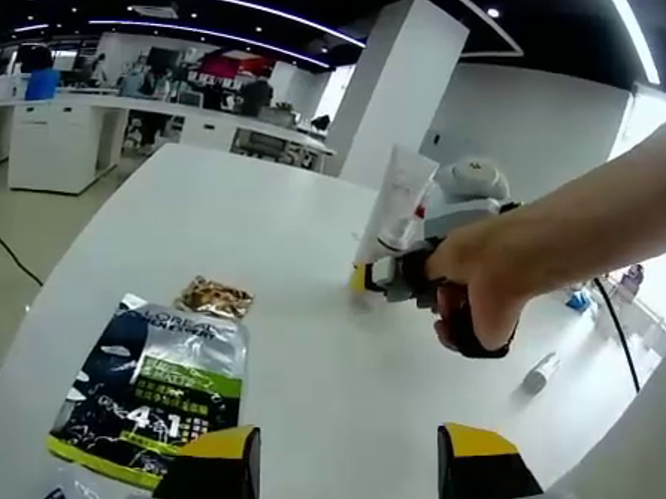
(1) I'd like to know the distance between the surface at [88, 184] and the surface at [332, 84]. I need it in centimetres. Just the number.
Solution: 440.0
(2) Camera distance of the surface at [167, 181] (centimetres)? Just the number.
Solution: 54.3
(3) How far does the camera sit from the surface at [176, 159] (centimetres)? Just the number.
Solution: 72.1
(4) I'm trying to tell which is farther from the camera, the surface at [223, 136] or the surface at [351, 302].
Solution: surface at [223, 136]
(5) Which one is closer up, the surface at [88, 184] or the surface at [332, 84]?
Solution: surface at [88, 184]
